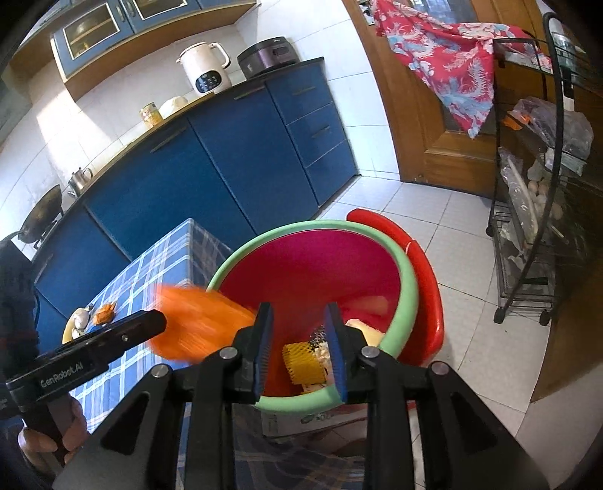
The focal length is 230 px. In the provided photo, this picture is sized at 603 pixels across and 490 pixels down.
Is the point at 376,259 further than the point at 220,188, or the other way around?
the point at 220,188

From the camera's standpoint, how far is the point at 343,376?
2.90 inches

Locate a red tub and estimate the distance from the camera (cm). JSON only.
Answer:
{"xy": [426, 287], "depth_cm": 23.2}

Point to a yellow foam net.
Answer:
(303, 362)

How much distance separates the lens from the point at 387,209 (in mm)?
1091

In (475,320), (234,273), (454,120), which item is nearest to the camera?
(234,273)

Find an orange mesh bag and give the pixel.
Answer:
[196, 324]

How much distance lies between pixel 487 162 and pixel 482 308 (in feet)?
2.122

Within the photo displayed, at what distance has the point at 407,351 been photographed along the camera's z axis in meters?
0.242

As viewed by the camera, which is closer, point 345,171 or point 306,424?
point 306,424

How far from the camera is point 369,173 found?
1.341 meters

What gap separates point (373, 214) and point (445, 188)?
0.962m

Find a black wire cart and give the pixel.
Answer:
(541, 229)

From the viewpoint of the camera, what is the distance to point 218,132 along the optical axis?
75.4 centimetres

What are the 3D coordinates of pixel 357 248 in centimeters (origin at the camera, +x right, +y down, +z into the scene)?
(7.6, -0.2, 29.9)

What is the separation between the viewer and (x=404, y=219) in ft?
3.259

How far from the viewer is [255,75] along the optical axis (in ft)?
3.192

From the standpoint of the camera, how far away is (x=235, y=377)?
7.0 cm

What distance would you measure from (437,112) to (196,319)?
1112 mm

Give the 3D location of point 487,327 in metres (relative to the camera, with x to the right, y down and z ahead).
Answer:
(0.590, 0.246, 0.517)

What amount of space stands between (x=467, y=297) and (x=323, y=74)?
48.82 inches
